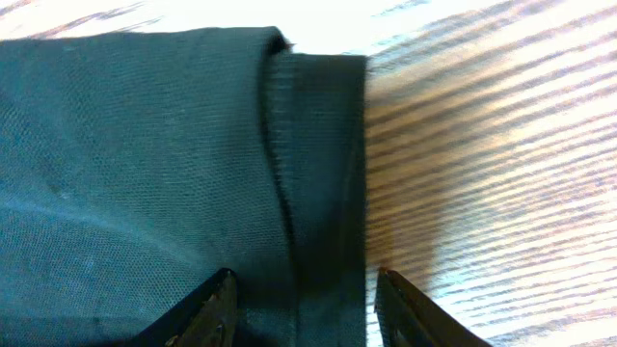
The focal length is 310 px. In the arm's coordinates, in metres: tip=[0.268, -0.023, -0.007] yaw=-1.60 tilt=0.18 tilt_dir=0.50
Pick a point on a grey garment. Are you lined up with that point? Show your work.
Grey garment: at (145, 201)
Spot straight below the gripper: (305, 287)
Offset right in the picture: about -0.042 m
Offset up in the picture: about 0.029 m
Picture right, in the arm's axes = (cos(yaw), sin(yaw)) = (cos(-1.60), sin(-1.60)) = (-0.029, -1.000)
Picture up, in the arm's axes = (-sin(yaw), cos(yaw)) = (1.000, -0.029)
Move = offset right * picture right + offset up * picture up = -0.042 * (-0.029, -1.000) + 0.029 * (1.000, -0.029) = (0.030, 0.041) m
Target = tip + move = (0.268, -0.023) + (0.030, 0.041) = (0.298, 0.018) m
Distance to move = sqrt(0.030^2 + 0.041^2) = 0.051 m
Lined up (within 0.02 m)? 0.051 >= 0.02, so no
